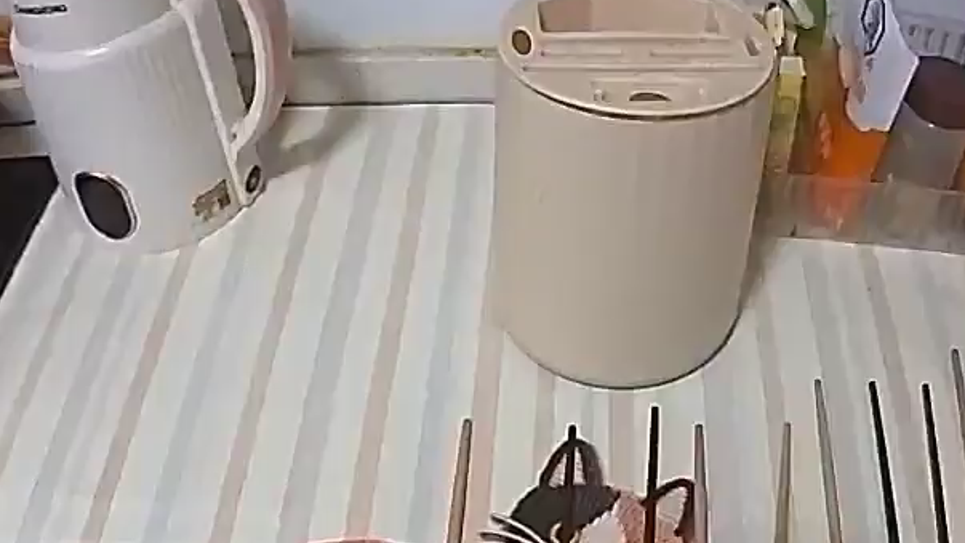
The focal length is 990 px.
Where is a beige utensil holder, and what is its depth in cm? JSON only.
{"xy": [629, 152], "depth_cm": 45.4}
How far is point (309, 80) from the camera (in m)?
0.770
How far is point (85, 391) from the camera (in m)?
0.620
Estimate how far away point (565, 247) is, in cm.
52.0
